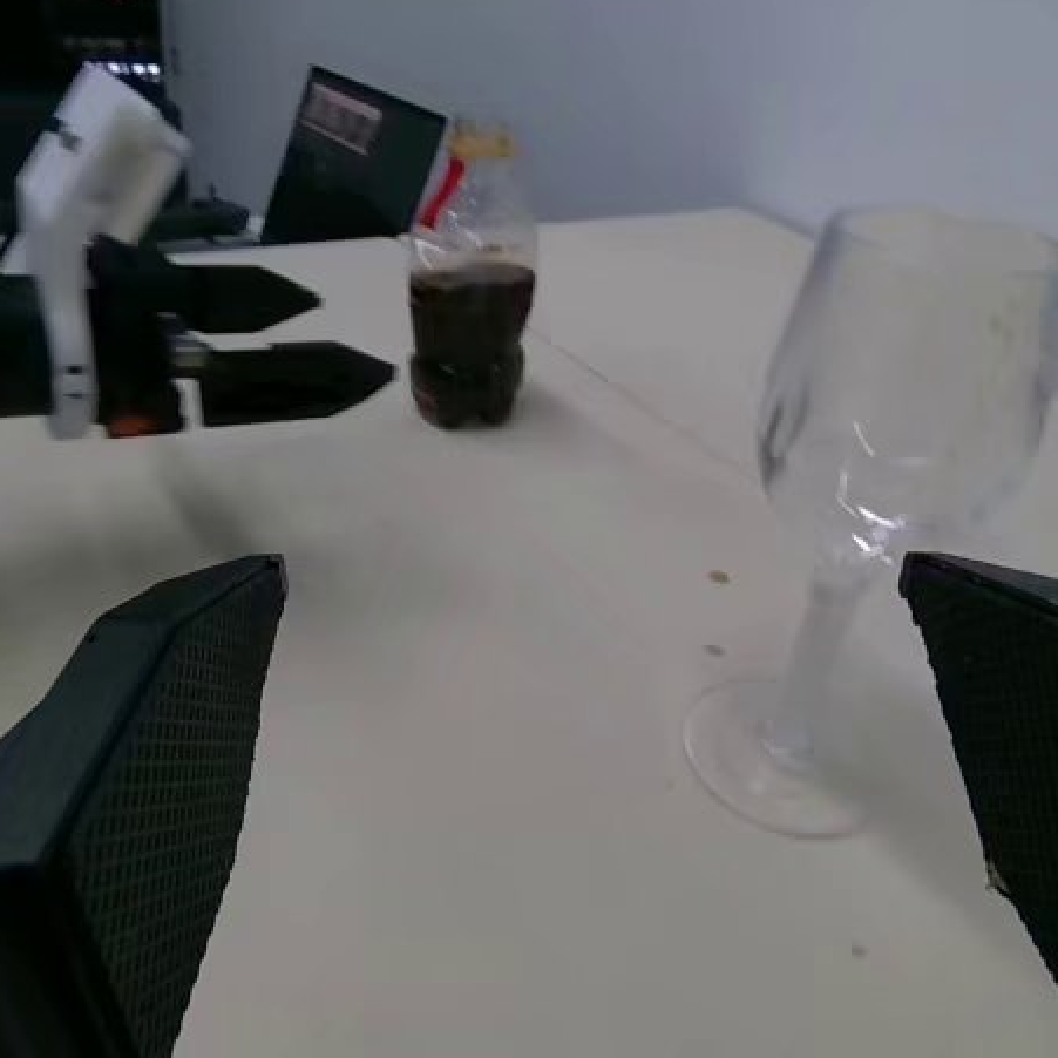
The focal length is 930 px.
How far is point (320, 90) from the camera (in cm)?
98.9
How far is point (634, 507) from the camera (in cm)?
43.5
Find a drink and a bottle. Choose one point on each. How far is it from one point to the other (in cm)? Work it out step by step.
Drink: pixel (470, 308), depth ≈ 45.2 cm
Bottle: pixel (475, 238), depth ≈ 44.0 cm
Gap in the image plane ≈ 3.1 cm
Depth gap = 45.2 − 44.0 = 1.2 cm
Straight-line distance = √(gap in the image plane² + depth gap²) = √(3.1² + 1.2²) = 3.3 cm
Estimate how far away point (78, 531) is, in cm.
39.3
